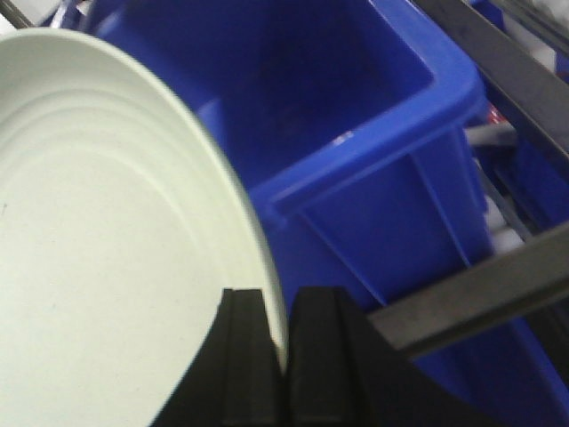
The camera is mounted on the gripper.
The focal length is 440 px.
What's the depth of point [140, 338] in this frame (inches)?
6.2
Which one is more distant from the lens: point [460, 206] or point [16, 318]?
point [460, 206]
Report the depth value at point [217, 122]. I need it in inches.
24.8
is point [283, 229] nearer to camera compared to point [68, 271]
nope
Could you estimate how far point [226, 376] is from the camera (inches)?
3.2
